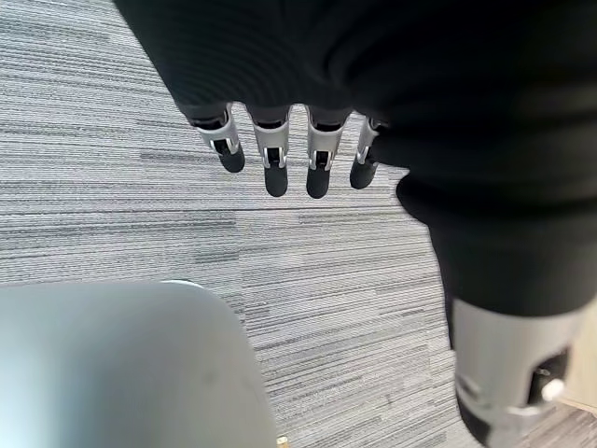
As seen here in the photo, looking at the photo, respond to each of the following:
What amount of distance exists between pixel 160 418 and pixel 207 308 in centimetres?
6.9

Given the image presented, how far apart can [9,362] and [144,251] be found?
1.340 ft

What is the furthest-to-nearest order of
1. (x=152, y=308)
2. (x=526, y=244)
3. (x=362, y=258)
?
1. (x=362, y=258)
2. (x=152, y=308)
3. (x=526, y=244)

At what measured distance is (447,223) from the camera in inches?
2.38

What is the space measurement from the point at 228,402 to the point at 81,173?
492 mm

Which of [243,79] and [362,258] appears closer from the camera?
[243,79]

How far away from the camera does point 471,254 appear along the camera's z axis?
6.0 cm

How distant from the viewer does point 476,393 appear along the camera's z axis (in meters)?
0.080

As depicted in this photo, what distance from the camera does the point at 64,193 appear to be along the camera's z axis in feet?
1.558

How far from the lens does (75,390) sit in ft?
0.478

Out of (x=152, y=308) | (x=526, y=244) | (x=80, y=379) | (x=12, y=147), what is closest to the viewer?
(x=526, y=244)

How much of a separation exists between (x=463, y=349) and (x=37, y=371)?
187 millimetres

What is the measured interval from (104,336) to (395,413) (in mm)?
811

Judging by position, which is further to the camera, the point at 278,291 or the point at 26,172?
the point at 278,291

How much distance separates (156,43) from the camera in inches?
2.50

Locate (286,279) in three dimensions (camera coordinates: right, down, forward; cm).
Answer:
(-3.7, 8.4, 64.0)

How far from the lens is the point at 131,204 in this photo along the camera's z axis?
51.4cm

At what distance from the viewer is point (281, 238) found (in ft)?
2.094

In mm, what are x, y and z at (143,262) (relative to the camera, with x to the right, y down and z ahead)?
(-284, 37, 516)

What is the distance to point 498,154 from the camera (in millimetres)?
47

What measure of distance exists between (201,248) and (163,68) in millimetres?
518

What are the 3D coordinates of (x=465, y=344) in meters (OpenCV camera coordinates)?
(0.042, 0.027, 0.075)

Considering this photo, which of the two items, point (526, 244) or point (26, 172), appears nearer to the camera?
point (526, 244)
